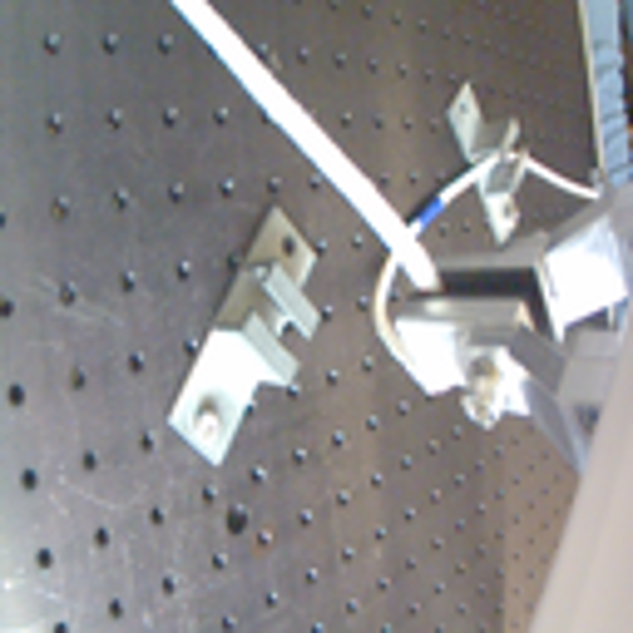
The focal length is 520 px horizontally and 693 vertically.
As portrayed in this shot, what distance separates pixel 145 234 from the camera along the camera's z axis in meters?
0.199

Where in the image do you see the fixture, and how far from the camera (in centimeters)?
[249, 348], 20.2 centimeters

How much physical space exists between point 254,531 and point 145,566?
0.053 metres

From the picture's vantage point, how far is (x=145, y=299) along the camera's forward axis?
199mm

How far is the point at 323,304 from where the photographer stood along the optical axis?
25.4 centimetres

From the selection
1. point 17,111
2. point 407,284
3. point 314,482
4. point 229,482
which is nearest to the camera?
point 17,111

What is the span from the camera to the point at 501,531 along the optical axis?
14.06 inches

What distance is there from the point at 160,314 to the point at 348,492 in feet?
0.401

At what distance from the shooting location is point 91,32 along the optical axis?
7.20 inches

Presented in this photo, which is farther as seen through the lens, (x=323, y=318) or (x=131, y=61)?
(x=323, y=318)

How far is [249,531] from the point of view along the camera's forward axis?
22.8 cm

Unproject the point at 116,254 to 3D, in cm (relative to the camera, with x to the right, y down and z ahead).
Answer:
(-7.6, -1.8, 19.1)

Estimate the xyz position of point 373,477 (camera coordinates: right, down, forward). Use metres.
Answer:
(0.034, 0.067, 0.280)

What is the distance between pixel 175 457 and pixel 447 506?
0.186 m

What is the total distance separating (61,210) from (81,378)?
0.049 metres

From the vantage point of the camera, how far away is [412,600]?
29.6 centimetres

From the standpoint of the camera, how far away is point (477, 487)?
0.335 metres

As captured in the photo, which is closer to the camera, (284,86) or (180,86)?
(180,86)

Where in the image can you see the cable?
[299, 111]
